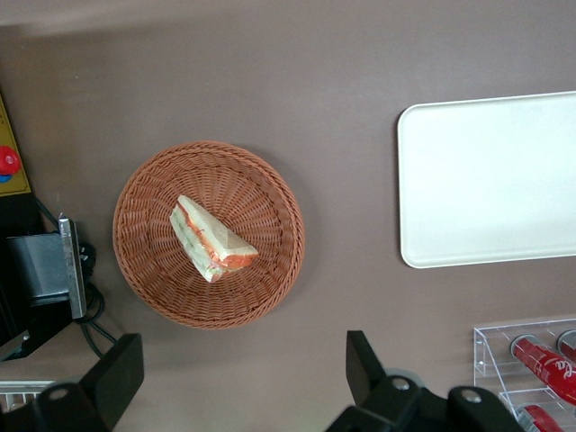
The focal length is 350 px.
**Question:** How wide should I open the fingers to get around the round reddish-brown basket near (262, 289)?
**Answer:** Maybe 29.0 cm.

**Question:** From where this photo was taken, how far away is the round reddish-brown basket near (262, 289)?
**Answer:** Estimated at 57.7 cm.

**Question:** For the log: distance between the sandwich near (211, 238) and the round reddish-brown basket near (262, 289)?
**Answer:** 14.5 cm

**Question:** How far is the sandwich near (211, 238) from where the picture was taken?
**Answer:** Its depth is about 47.9 cm.

